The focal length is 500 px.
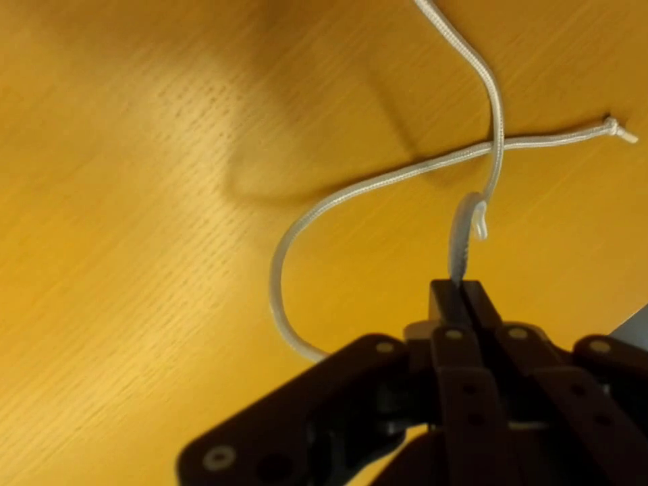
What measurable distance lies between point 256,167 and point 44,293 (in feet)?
0.397

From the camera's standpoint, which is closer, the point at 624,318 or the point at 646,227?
the point at 646,227

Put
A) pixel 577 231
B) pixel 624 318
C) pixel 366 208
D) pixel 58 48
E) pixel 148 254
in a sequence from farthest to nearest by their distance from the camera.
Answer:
1. pixel 624 318
2. pixel 577 231
3. pixel 366 208
4. pixel 148 254
5. pixel 58 48

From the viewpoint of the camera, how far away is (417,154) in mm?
290

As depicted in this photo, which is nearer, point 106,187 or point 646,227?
point 106,187

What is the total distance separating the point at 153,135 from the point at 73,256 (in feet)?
0.243

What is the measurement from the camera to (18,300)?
25.7cm

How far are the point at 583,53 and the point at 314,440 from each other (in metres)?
0.295

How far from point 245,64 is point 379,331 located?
0.699 feet

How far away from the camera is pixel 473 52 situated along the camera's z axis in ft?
0.862

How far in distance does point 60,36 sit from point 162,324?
0.513ft

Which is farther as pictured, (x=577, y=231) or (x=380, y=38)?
(x=577, y=231)

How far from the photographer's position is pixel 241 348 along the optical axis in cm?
32.6

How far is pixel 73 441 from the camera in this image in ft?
1.045

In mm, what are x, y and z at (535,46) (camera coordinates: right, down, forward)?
(122, -113, 276)

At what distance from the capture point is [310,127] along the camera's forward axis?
0.844 ft

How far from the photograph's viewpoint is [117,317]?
0.922 ft

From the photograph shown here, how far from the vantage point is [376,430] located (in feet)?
0.398

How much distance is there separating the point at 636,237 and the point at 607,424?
0.411 m

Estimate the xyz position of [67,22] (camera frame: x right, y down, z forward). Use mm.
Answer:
(-97, -84, 200)

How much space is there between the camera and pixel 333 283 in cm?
32.3

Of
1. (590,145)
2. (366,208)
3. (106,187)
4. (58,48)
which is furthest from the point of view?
(590,145)

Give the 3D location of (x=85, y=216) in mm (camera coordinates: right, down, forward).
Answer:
(-111, -13, 245)
